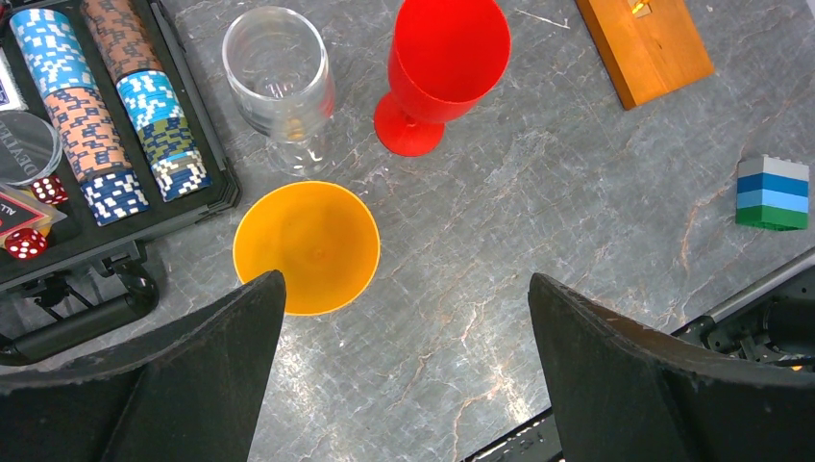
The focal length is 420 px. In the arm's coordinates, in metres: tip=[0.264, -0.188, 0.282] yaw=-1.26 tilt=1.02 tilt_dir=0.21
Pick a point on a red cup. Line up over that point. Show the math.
Red cup: at (448, 60)
Going straight down, the gripper lands at: (367, 284)
Error right in the picture ≈ 0.058 m
Error up in the picture ≈ 0.180 m
Picture right, in the arm's axes = (cos(yaw), sin(yaw)) = (cos(-1.26), sin(-1.26)) = (0.306, -0.952)
Picture up, in the arm's axes = (-sin(yaw), cos(yaw)) = (0.952, 0.306)
Move = error right × picture right + error up × picture up = 0.058 × (0.306, -0.952) + 0.180 × (0.952, 0.306) = (0.189, 0.000) m
Target = tip + move = (0.264, -0.188) + (0.189, 0.000) = (0.453, -0.188) m
Length of the move = √(0.189² + 0.000²) = 0.189 m
Lined up before moving (within 0.02 m)? 0.189 ≥ 0.02, so no
